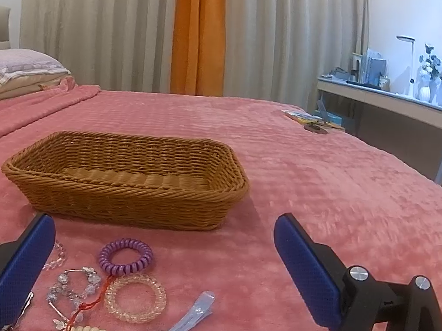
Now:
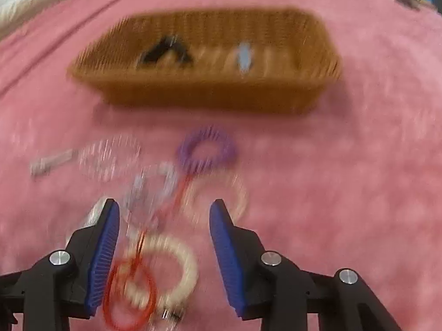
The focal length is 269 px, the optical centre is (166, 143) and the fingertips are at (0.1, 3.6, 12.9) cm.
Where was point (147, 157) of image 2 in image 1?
[71, 259]
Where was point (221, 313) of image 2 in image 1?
out of view
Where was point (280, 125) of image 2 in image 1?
[194, 238]
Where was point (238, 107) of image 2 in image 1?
[155, 222]
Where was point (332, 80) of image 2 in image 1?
[241, 194]
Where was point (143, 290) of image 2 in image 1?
out of view
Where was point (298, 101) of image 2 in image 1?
[210, 216]
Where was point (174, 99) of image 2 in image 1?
[97, 209]
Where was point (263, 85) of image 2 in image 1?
[179, 199]
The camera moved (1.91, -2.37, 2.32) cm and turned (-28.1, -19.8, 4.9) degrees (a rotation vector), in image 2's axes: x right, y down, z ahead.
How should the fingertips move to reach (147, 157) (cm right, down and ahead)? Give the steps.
Same point in image 1: (71, 259)
Lens distortion: too large to triangulate
Depth by eye ≈ 24.9 cm
Right of the camera = (x − centre x) × depth ÷ focal length = (147 − 166) × 24.9 ÷ 269 = -1.8 cm
Down from the camera = (y − centre y) × depth ÷ focal length = (157 − 143) × 24.9 ÷ 269 = 1.3 cm
From the fingertips = (right, down, depth) − fingertips = (-1.8, 1.3, 24.9) − (0.1, 3.6, 12.9) = (-1.9, -2.3, 12.0) cm
Between the fingers? no
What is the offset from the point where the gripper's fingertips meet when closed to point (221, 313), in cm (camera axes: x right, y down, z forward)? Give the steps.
Same point in image 1: out of view, so can't triangulate
Depth by eye ≈ 13.9 cm
Right of the camera ≈ 3.4 cm
Down from the camera ≈ 10.5 cm
From the fingertips = (right, down, depth) − fingertips = (3.4, 10.5, 13.9) − (0.1, 3.6, 12.9) = (3.3, 6.9, 1.0) cm
Between the fingers? no
